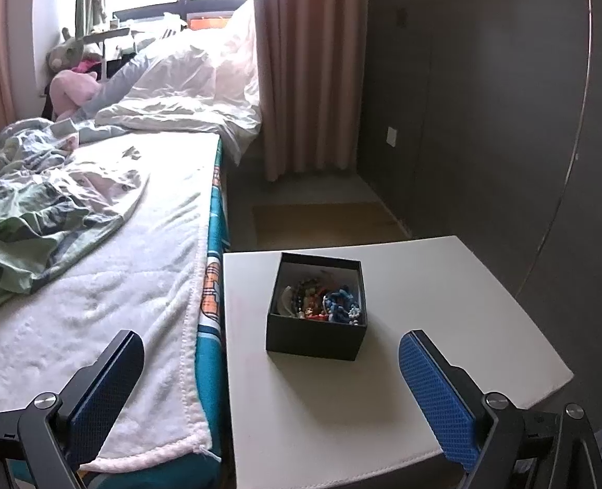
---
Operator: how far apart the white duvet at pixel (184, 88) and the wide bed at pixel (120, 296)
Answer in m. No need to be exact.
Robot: 1.37 meters
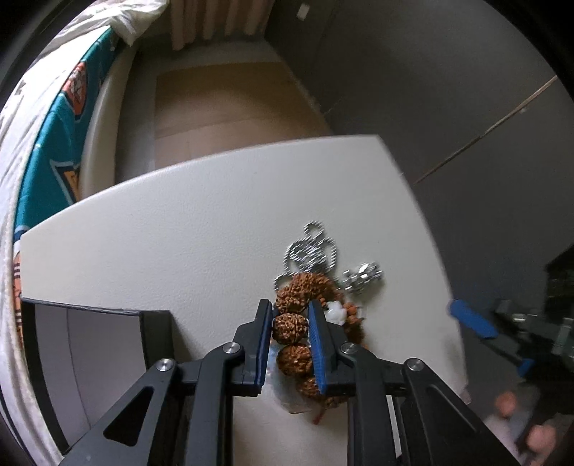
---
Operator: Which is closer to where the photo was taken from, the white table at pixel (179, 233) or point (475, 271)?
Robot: the white table at pixel (179, 233)
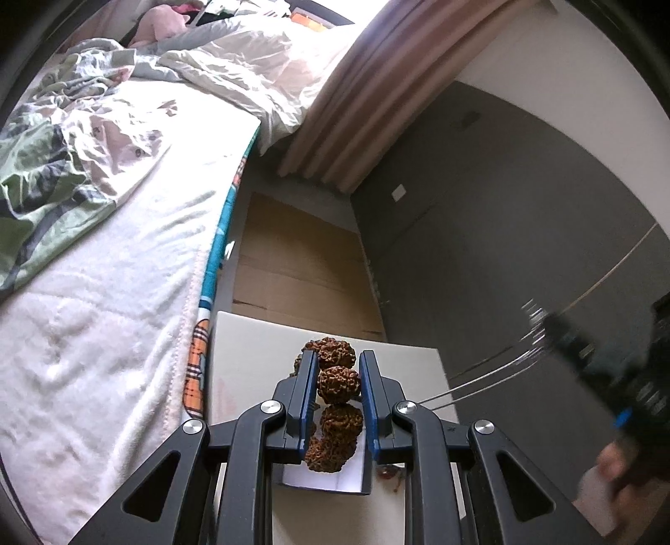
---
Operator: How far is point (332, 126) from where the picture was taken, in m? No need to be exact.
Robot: 1.24 meters
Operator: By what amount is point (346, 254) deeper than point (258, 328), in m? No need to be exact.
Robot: 1.04 meters
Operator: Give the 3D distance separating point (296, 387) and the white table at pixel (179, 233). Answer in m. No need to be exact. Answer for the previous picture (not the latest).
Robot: 0.13 meters
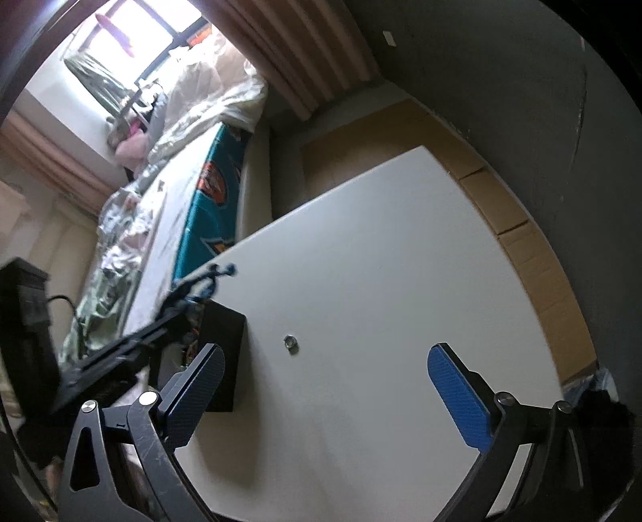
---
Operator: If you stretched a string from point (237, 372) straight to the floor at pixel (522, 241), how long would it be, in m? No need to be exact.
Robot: 0.73 meters
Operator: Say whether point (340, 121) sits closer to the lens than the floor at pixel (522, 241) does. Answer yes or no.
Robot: no
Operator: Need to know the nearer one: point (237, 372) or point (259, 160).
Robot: point (237, 372)
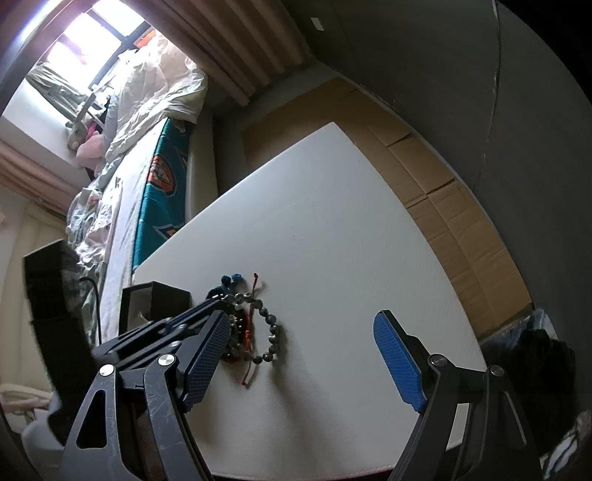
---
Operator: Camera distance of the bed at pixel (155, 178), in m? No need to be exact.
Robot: 0.55 meters
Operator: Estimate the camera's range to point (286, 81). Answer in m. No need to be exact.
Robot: 1.19 meters
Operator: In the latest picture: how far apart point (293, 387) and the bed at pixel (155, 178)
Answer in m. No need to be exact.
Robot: 0.66 meters
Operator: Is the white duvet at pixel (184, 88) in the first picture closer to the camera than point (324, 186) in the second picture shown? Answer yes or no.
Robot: no
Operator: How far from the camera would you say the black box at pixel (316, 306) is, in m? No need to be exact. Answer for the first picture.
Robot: 0.38 meters
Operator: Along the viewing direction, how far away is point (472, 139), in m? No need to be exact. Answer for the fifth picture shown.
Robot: 0.40 meters
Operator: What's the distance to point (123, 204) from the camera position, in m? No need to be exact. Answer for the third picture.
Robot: 0.27 meters
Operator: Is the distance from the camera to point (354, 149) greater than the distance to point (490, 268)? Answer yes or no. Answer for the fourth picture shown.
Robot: yes
